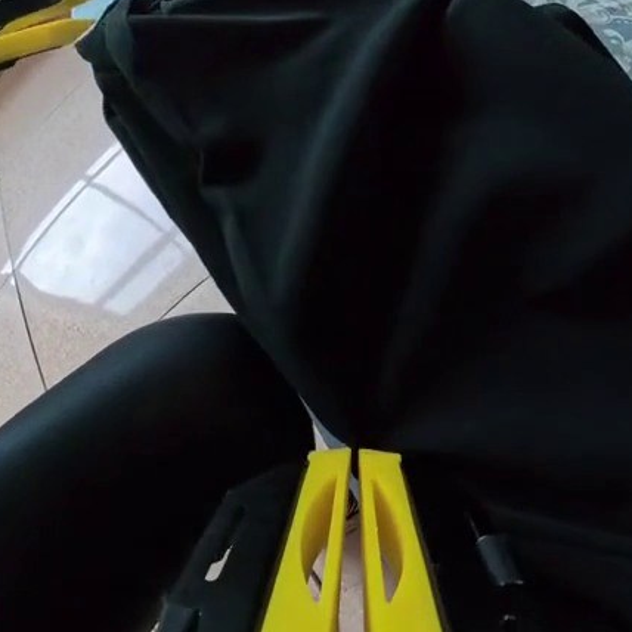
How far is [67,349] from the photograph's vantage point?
1.50m

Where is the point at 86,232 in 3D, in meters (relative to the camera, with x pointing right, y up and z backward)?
(-0.952, 0.407, -1.660)

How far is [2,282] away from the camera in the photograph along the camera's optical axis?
6.020 feet

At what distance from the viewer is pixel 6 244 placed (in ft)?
6.30

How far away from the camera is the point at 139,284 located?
1438 millimetres

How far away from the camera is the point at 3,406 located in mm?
1598

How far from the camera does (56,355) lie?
4.975 ft

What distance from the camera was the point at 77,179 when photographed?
1821mm

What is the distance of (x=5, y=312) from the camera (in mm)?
1758

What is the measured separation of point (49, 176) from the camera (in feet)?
6.37
